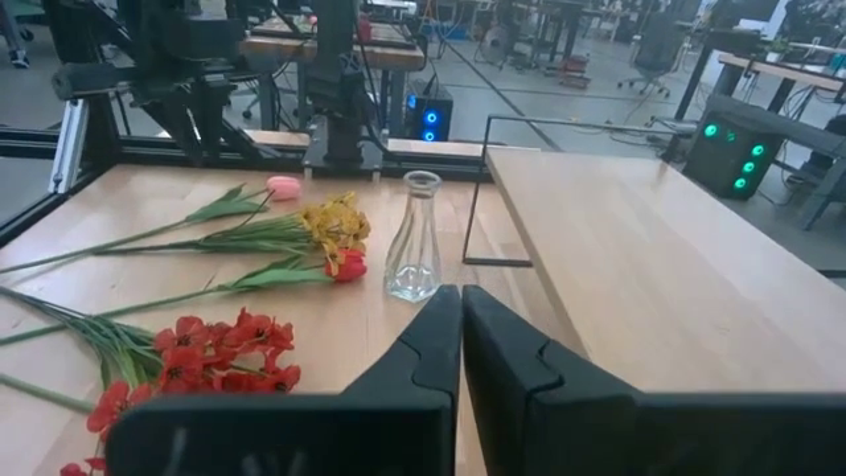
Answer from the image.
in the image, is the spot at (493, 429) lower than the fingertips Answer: yes
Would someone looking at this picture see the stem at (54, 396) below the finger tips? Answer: yes
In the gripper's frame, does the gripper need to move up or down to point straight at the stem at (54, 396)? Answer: down
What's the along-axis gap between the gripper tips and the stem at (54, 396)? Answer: 15.7 cm
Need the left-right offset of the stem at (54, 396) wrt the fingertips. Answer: 28.3 cm left
